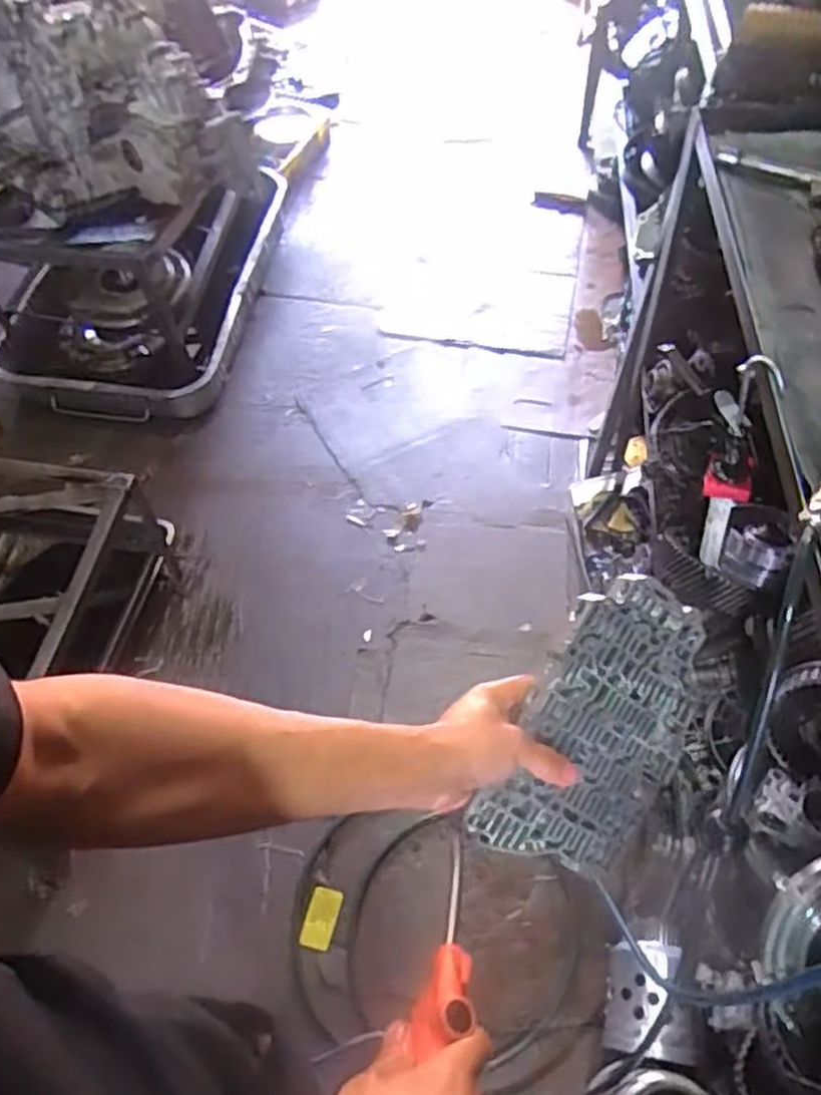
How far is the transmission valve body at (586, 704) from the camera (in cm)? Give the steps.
Edges: (655, 579), (507, 853)
Physical span ~ 24.9 cm
Span in pixels = sqrt((655 - 507)**2 + (853 - 579)**2) = 311 px
Focal length ~ 770 px
Distance from the camera = focal length * physical span / span in pixels = 770 * 24.9 / 311 = 61.6 cm
